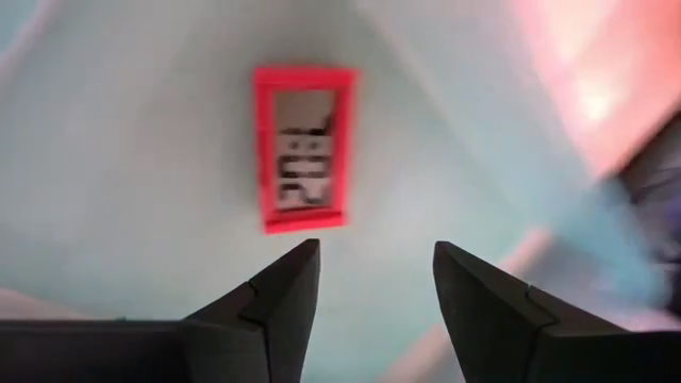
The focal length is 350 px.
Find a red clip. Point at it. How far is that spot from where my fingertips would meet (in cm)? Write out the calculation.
Where the fingertips would meet: at (375, 255), depth ≈ 11.0 cm
Red clip: at (305, 148), depth ≈ 12.9 cm
Ahead = object depth - fingertip depth = 12.9 - 11.0 = 1.9 cm
Right of the fingertips ≈ -2.4 cm
Down from the fingertips ≈ -3.7 cm
Total distance = sqrt(ahead^2 + right^2 + down^2) = sqrt(1.9^2 + (-2.4)^2 + (-3.7)^2) = 4.8 cm
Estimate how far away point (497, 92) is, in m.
0.16
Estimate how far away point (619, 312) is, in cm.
32.3
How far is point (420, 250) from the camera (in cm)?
19.4
